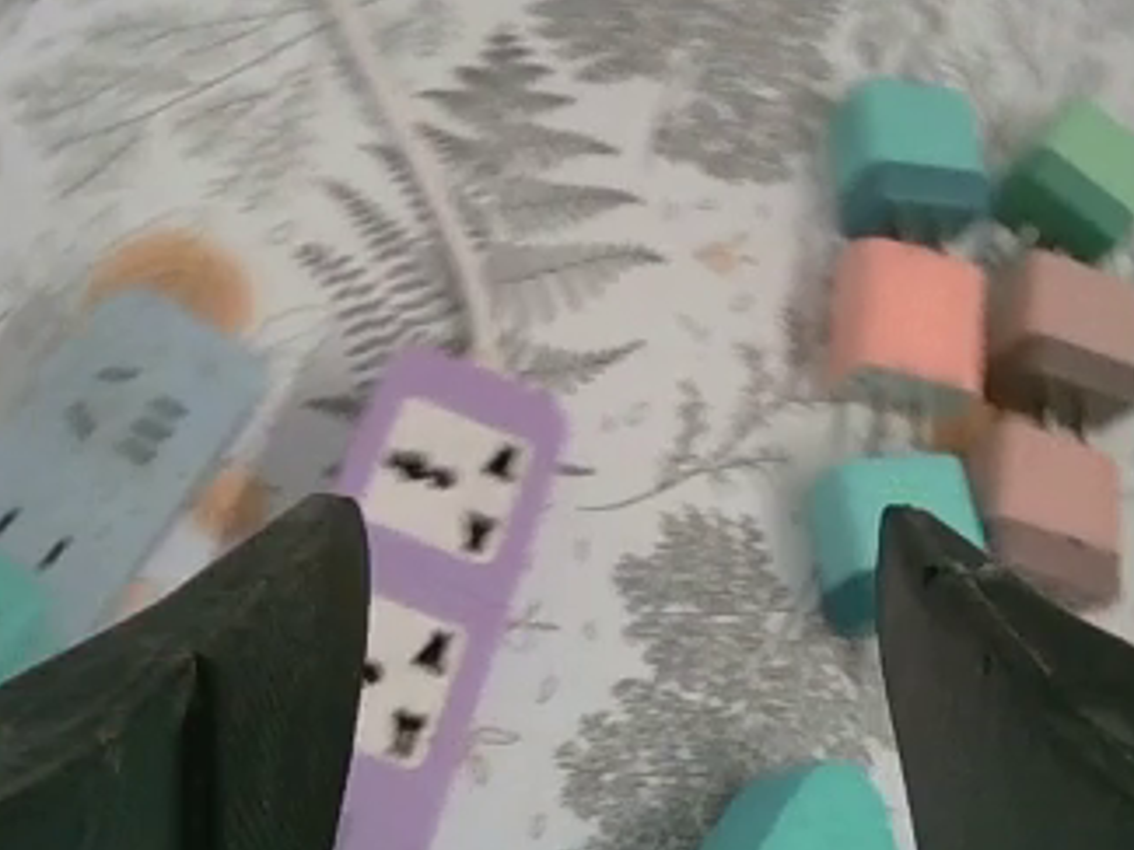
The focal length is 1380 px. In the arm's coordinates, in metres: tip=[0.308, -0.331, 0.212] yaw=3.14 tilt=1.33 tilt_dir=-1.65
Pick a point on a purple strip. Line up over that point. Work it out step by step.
Purple strip: pixel (421, 564)
Where the gripper would land: (406, 768)
Error right in the image: about 0.000 m
Error up in the image: about 0.046 m
Image right, in the arm's axes = (cos(yaw), sin(yaw)) = (cos(3.14), sin(3.14)) = (-1.000, 0.002)
Image up, in the arm's axes = (-sin(yaw), cos(yaw)) = (-0.002, -1.000)
Move = error right * image right + error up * image up = 0.000 * (-1.000, 0.002) + 0.046 * (-0.002, -1.000) = (0.000, -0.046) m
New position = tip + move = (0.308, -0.331) + (0.000, -0.046) = (0.308, -0.377) m
Distance to move = sqrt(0.000^2 + (-0.046)^2) = 0.046 m
Lined up already (within 0.02 m)? 0.046 >= 0.02, so no
